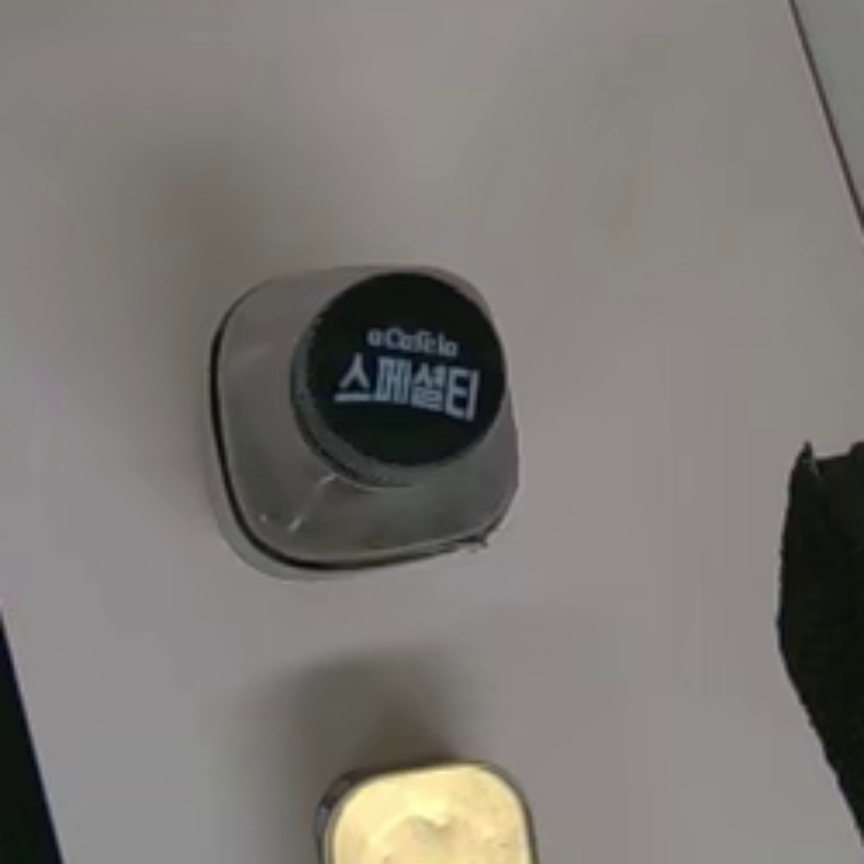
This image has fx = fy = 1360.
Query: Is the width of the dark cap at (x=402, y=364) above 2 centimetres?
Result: yes
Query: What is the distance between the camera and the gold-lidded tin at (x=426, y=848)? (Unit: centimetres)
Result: 35.7 centimetres
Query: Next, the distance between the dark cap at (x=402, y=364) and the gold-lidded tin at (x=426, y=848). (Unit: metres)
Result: 0.161 metres
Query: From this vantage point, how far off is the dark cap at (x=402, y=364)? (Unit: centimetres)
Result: 25.5 centimetres
